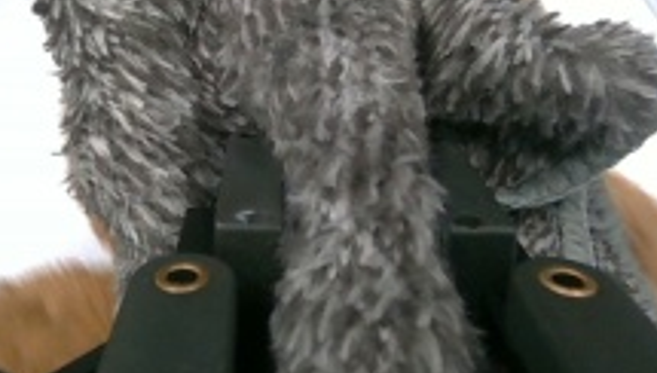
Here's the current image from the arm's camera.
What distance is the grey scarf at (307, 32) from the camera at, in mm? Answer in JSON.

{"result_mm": 91}

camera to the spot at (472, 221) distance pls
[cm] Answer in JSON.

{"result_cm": 8.1}

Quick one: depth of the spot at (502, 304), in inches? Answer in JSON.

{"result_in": 3.2}

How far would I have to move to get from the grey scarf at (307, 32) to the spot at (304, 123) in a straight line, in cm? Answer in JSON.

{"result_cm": 1.5}

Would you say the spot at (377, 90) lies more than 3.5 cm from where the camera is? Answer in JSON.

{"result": true}

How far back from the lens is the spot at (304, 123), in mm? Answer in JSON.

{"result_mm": 85}

